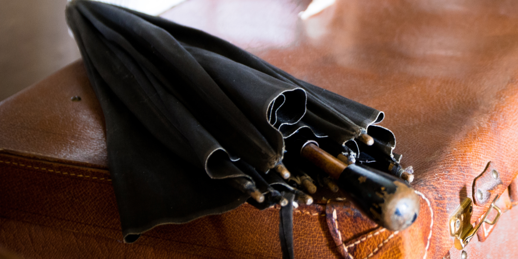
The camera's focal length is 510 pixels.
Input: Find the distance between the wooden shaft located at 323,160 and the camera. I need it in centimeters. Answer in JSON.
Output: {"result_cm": 44.0}
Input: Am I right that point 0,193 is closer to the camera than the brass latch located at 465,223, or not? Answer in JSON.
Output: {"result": false}
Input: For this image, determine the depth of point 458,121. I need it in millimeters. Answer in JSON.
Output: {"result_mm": 589}
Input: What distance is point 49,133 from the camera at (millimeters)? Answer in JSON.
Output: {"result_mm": 620}
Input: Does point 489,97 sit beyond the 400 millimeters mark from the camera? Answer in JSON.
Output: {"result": true}
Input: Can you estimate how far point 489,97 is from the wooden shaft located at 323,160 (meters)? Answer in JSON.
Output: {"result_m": 0.311}
